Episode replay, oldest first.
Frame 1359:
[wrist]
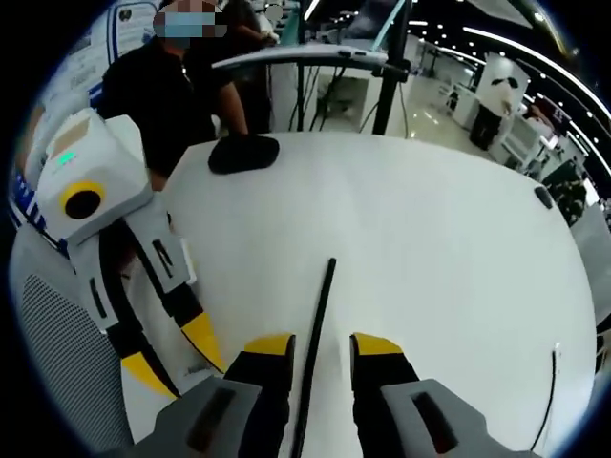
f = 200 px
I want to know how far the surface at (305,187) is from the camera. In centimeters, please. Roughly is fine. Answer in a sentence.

The surface at (305,187) appears at a camera distance of 23 cm.

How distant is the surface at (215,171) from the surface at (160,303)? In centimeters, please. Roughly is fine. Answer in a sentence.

The surface at (160,303) and the surface at (215,171) sit about 18 cm from each other.

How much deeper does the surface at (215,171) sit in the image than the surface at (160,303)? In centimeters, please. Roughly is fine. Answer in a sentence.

The range offset of the surface at (215,171) beyond the surface at (160,303) is 10 cm.

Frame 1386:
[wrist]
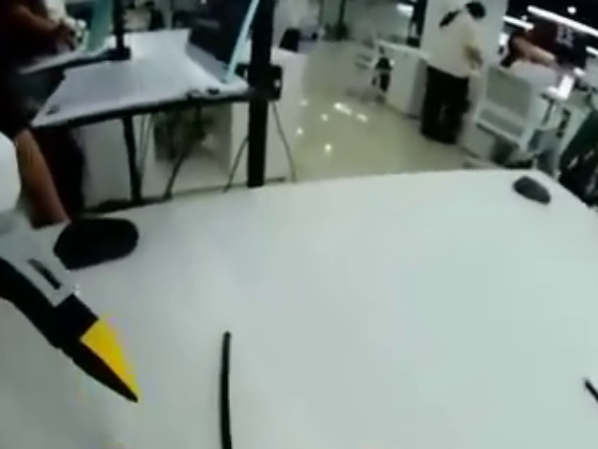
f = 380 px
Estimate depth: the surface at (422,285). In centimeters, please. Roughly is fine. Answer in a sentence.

In this image, the depth of the surface at (422,285) is roughly 41 cm.

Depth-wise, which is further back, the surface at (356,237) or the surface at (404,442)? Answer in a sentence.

Depth comparison of the surface at (356,237) and the surface at (404,442): the farther is the surface at (356,237).

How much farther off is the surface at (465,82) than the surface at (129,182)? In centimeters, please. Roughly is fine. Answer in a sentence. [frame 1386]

From the viewpoint, the surface at (465,82) is farther than the surface at (129,182) by approximately 154 cm.

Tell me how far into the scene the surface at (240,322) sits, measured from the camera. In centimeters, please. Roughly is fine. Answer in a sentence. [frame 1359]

The surface at (240,322) has a depth from the camera of 15 cm.

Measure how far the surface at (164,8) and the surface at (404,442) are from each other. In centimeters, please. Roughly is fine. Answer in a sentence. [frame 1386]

Measured point to point, the surface at (164,8) and the surface at (404,442) are 542 cm apart.

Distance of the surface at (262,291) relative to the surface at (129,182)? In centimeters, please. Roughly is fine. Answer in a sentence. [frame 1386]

Taking depth into account, the surface at (129,182) and the surface at (262,291) are 133 cm apart.

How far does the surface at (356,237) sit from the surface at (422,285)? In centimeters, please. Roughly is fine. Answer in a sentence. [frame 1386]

From the surface at (422,285) to the surface at (356,237) it is 10 cm.

